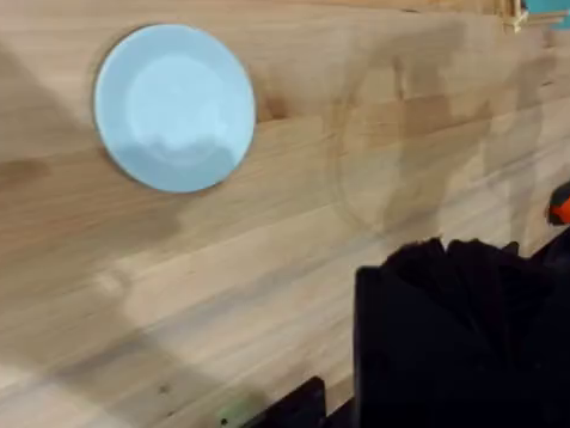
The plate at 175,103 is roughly 4.4 in across.
